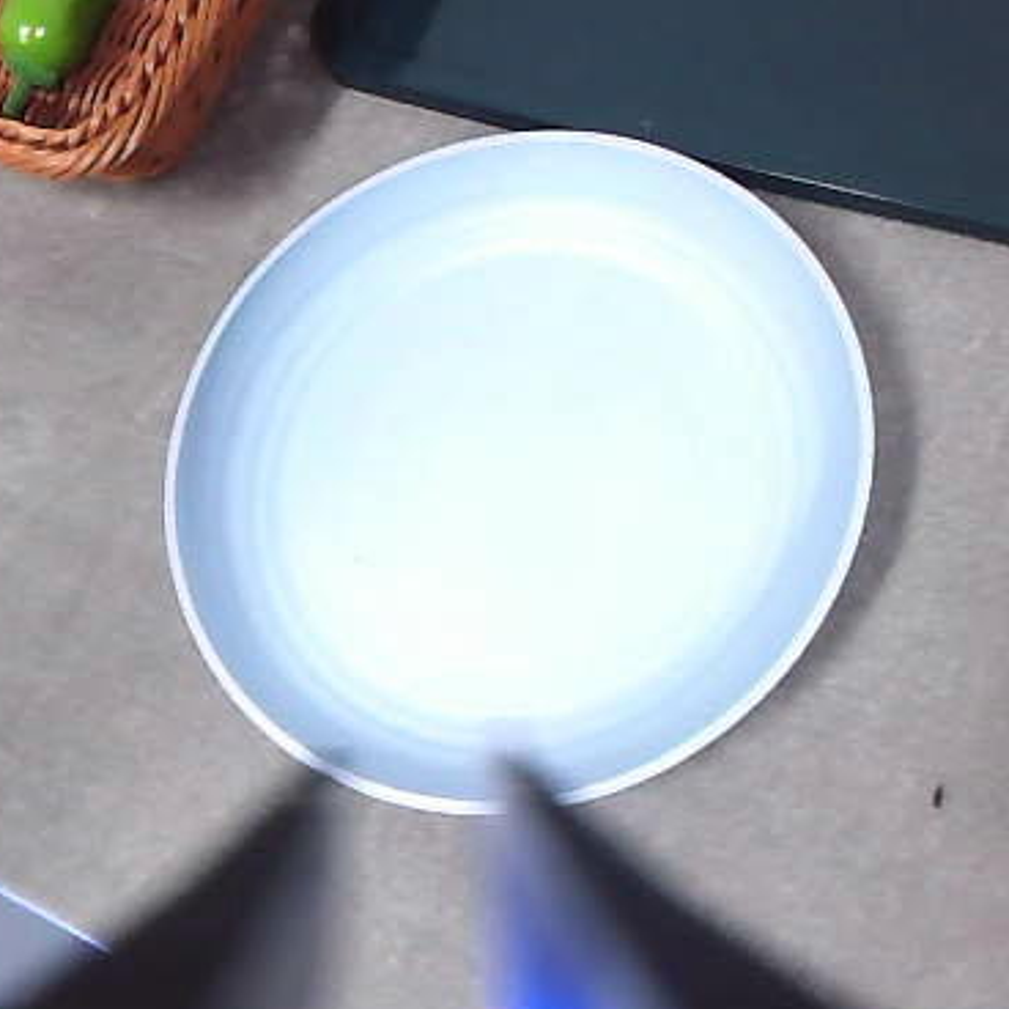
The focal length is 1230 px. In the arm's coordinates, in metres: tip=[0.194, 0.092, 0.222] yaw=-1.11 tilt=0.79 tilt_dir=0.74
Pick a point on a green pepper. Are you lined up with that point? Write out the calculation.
Green pepper: at (53, 12)
Going straight down, the gripper lands at: (638, 962)
Error right in the picture ≈ -0.177 m
Error up in the picture ≈ 0.307 m
Picture right, in the arm's axes = (cos(yaw), sin(yaw)) = (cos(-1.11), sin(-1.11)) = (0.445, -0.896)
Picture up, in the arm's axes = (-sin(yaw), cos(yaw)) = (0.896, 0.445)
Move = error right * picture right + error up * picture up = -0.177 * (0.445, -0.896) + 0.307 * (0.896, 0.445) = (0.196, 0.295) m
Target = tip + move = (0.194, 0.092) + (0.196, 0.295) = (0.390, 0.387) m
Distance to move = sqrt(0.196^2 + 0.295^2) = 0.354 m
Lined up (within 0.02 m)? 0.354 >= 0.02, so no
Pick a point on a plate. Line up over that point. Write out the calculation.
Plate: at (522, 451)
Going straight down, the gripper lands at: (638, 962)
Error right in the picture ≈ -0.025 m
Error up in the picture ≈ 0.143 m
Picture right, in the arm's axes = (cos(yaw), sin(yaw)) = (cos(-1.11), sin(-1.11)) = (0.445, -0.896)
Picture up, in the arm's axes = (-sin(yaw), cos(yaw)) = (0.896, 0.445)
Move = error right * picture right + error up * picture up = -0.025 * (0.445, -0.896) + 0.143 * (0.896, 0.445) = (0.117, 0.086) m
Target = tip + move = (0.194, 0.092) + (0.117, 0.086) = (0.311, 0.178) m
Distance to move = sqrt(0.117^2 + 0.086^2) = 0.145 m
Lined up to begin with (within 0.02 m)? 0.145 >= 0.02, so no
